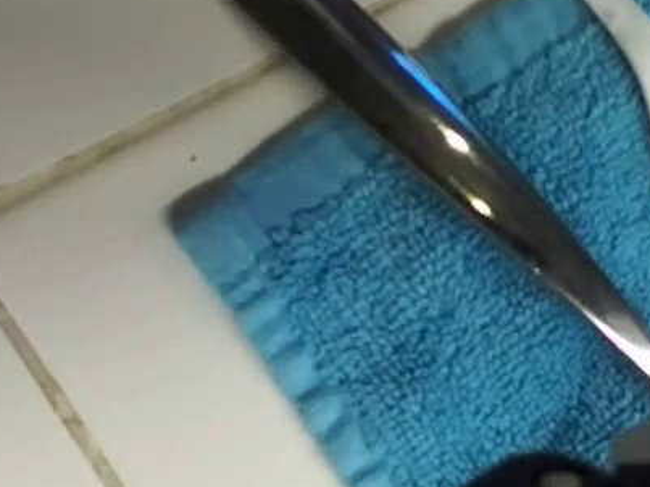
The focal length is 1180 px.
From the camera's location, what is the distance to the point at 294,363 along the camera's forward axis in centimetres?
21.5

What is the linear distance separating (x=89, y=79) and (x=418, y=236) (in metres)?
0.063

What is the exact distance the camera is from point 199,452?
213 mm

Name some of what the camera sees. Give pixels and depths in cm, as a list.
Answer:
- blue towel [431, 344]: 21.7 cm

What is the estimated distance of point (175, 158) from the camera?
8.51 inches

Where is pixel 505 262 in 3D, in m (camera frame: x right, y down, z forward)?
(0.034, 0.004, 0.222)

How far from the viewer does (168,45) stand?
8.55 inches

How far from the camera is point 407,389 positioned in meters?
0.215

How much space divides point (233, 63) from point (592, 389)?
0.090m

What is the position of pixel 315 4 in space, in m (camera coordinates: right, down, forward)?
(-0.001, -0.043, 0.216)

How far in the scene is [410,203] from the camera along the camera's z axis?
0.219 m

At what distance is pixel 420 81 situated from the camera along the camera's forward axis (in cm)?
21.7

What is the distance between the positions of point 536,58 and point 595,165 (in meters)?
0.024

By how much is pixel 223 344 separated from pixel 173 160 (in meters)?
0.033

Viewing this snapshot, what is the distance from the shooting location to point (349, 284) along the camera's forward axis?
0.711 feet
